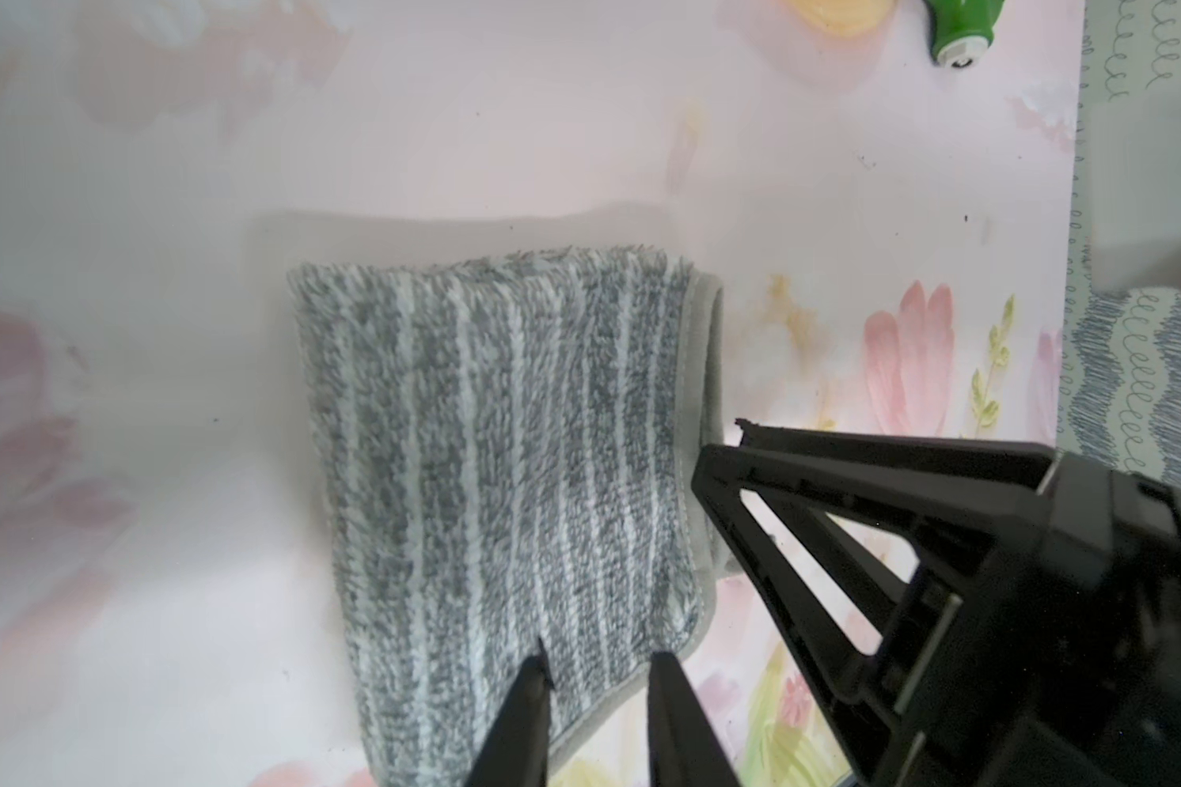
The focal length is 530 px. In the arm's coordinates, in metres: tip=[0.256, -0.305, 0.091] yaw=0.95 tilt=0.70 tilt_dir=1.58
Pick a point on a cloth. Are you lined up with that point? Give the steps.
Cloth: at (518, 382)
Going straight down, the gripper lands at: (483, 571)
Offset right in the image ≈ 0.008 m
Offset up in the image ≈ 0.047 m
Image right, in the arm's axes = (cos(yaw), sin(yaw)) = (cos(0.95), sin(0.95)) = (0.582, 0.813)
Image up, in the arm's axes = (-sin(yaw), cos(yaw)) = (-0.813, 0.582)
Move = offset right × image right + offset up × image up = 0.008 × (0.582, 0.813) + 0.047 × (-0.813, 0.582) = (-0.034, 0.034) m
New position = tip + move = (0.256, -0.305) + (-0.034, 0.034) = (0.222, -0.271) m
Distance to move = √((-0.034)² + 0.034²) = 0.048 m
Lined up (within 0.02 m)? 0.048 ≥ 0.02, so no
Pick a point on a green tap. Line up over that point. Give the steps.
Green tap: at (966, 0)
Going straight down, the gripper lands at: (483, 571)
Offset right in the image ≈ 0.256 m
Offset up in the image ≈ 0.214 m
Image right, in the arm's axes = (cos(yaw), sin(yaw)) = (cos(0.95), sin(0.95)) = (0.582, 0.813)
Image up, in the arm's axes = (-sin(yaw), cos(yaw)) = (-0.813, 0.582)
Move = offset right × image right + offset up × image up = 0.256 × (0.582, 0.813) + 0.214 × (-0.813, 0.582) = (-0.025, 0.333) m
New position = tip + move = (0.256, -0.305) + (-0.025, 0.333) = (0.231, 0.028) m
Distance to move = √((-0.025)² + 0.333²) = 0.334 m
Lined up before the move (within 0.02 m)? 0.334 ≥ 0.02, so no
